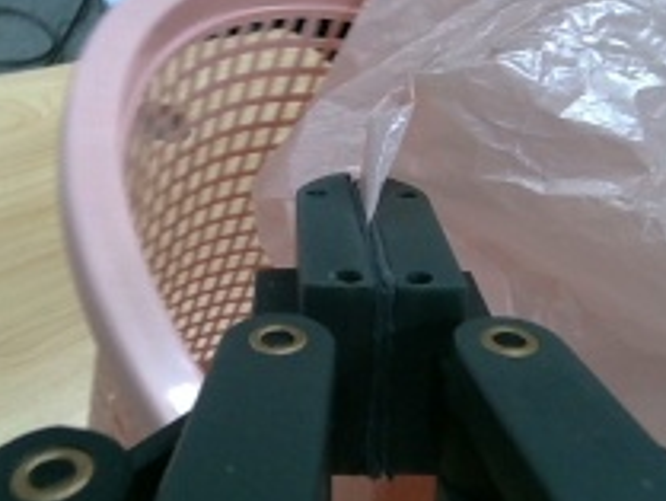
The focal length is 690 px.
Is the point at column 291, row 65 nearer to the camera than the point at column 320, row 333, or the other way round?
point at column 320, row 333
How far away from the viewer does the point at column 549, row 384 sit (cm)?
7.0
What's the camera's distance to the point at column 4, row 199 (cm)?
43.9
Does the point at column 23, row 221 fall at a range of less than 30 cm from the camera?
No.
Is distance camera to the point at column 511, row 419 smaller than 2.9 cm?
No.
How much distance separates the camera from the point at column 371, row 279 (cm)?
8.8
